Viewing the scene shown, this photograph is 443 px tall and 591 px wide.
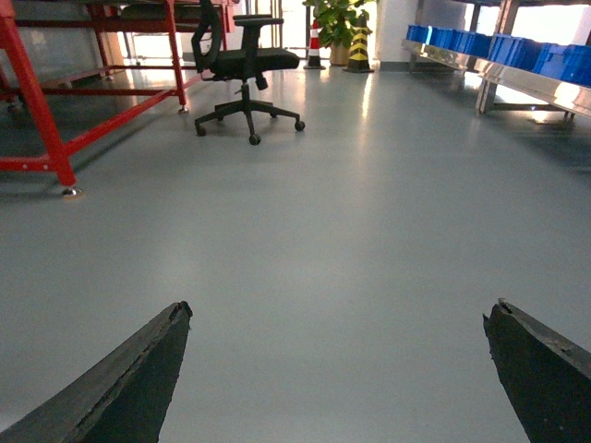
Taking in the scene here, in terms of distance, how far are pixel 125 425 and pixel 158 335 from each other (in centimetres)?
1.9

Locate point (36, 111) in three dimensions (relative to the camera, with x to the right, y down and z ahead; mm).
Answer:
(-936, -419, 1307)

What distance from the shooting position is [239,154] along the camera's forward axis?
1.902 meters

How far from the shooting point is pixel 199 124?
2142 mm

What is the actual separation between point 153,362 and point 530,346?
8.4cm

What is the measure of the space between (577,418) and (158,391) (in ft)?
0.286

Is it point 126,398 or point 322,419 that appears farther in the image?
point 322,419

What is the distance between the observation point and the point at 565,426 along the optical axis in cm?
7.3

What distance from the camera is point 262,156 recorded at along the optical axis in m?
1.875

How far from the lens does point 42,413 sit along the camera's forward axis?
0.065 metres

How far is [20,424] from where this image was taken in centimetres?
6.3

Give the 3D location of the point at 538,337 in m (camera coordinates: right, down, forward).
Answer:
(0.052, 0.024, 0.080)

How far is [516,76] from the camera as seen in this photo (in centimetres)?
197.7

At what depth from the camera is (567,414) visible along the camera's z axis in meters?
0.072

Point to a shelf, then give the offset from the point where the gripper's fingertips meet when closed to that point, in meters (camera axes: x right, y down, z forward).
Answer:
(496, 71), offset (1.158, -0.961, 2.075)

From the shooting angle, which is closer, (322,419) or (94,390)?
(94,390)

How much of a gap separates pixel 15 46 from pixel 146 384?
5.096 feet
